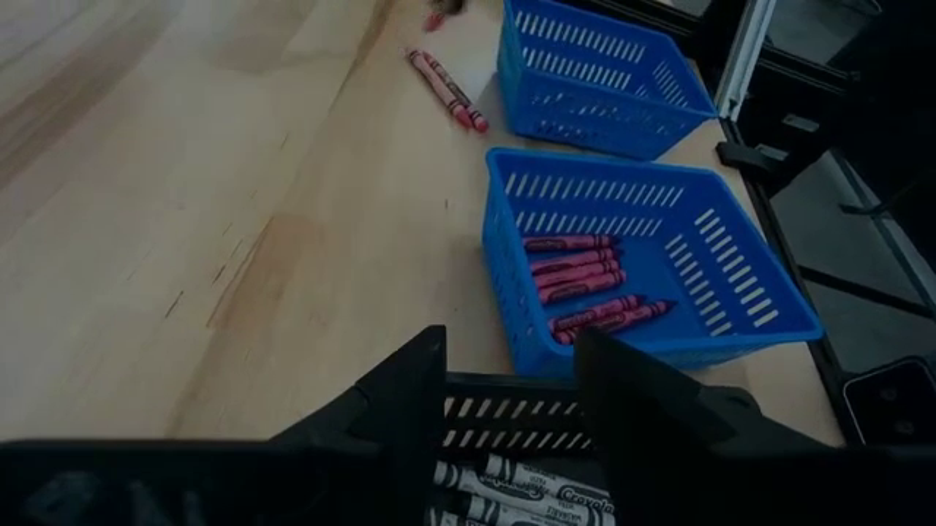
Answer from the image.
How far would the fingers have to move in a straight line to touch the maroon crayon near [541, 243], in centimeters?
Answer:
17.4cm.
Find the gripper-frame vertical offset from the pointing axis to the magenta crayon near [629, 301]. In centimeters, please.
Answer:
5.5cm down.
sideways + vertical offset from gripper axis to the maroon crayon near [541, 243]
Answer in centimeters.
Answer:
3.0cm to the right / 2.6cm down.
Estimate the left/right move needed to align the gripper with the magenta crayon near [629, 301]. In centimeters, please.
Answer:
7.9cm to the right.
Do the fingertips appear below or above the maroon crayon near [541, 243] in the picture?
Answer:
Below.
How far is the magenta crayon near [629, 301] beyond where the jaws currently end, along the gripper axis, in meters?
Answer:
0.151m.
